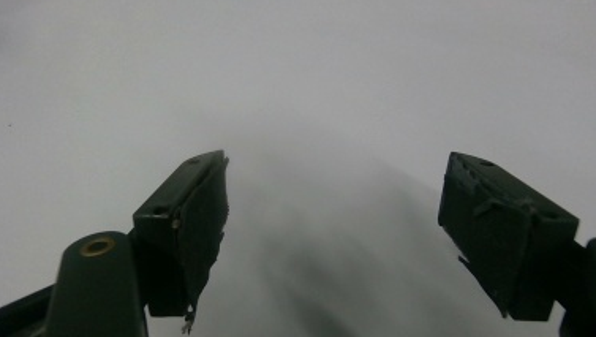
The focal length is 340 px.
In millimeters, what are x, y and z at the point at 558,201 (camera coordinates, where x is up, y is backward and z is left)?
(-14, -139, -107)

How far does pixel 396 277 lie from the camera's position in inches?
4.85

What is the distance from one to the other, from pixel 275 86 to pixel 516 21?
154 millimetres

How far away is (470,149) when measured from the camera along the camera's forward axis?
0.501 feet

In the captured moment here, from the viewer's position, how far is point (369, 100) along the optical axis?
16.7 cm

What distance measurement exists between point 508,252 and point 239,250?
0.09 m

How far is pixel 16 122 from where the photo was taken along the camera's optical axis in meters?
0.16

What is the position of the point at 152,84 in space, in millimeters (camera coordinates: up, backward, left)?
(42, -172, 73)

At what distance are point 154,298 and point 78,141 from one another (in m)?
0.11

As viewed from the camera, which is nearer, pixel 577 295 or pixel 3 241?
pixel 577 295

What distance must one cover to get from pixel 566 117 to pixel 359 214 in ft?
0.38

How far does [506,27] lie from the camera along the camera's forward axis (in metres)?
0.20

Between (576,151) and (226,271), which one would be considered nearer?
(226,271)

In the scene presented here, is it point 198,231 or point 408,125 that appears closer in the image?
point 198,231

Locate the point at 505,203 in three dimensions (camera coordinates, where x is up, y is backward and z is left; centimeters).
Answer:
(-0.7, -7.2, -4.3)

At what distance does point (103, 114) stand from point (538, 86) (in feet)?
0.71

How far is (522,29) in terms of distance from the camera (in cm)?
19.9

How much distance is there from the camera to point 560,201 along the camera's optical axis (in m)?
0.14

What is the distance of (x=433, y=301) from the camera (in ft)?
0.39

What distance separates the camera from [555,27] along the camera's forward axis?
200 millimetres

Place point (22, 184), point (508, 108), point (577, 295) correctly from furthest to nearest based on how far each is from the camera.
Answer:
point (508, 108) → point (22, 184) → point (577, 295)

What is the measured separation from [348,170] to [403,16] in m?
0.12

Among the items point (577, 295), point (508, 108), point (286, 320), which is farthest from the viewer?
point (508, 108)
